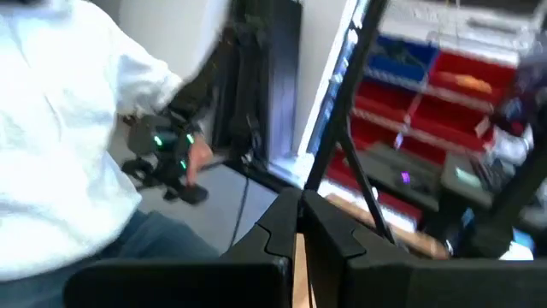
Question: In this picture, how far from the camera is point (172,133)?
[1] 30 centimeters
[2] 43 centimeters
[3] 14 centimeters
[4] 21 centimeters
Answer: 2

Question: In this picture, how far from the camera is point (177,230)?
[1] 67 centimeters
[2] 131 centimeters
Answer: 1

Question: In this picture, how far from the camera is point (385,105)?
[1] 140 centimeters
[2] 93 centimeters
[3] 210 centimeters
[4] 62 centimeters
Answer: 3

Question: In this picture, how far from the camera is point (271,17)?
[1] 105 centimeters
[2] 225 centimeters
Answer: 2

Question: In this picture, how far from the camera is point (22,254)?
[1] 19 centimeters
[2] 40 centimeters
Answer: 2

